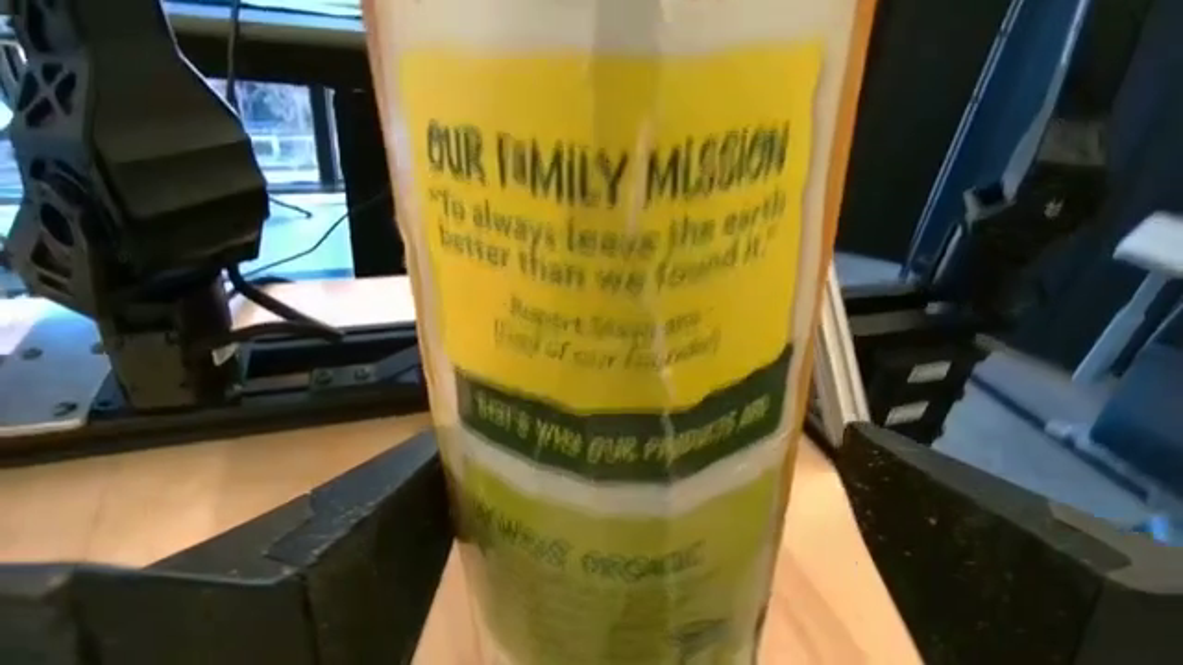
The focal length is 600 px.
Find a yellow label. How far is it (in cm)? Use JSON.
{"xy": [610, 167], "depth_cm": 5.8}
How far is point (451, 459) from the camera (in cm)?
8.5
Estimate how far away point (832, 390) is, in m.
0.381
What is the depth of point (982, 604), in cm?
7.2
